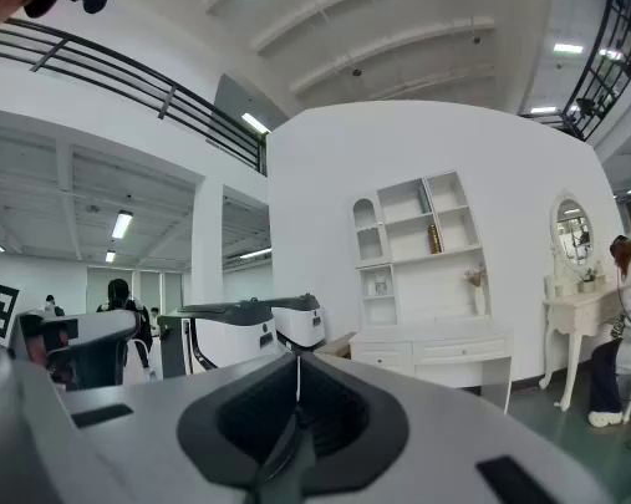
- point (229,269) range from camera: 5.5 metres
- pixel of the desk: (431,346)
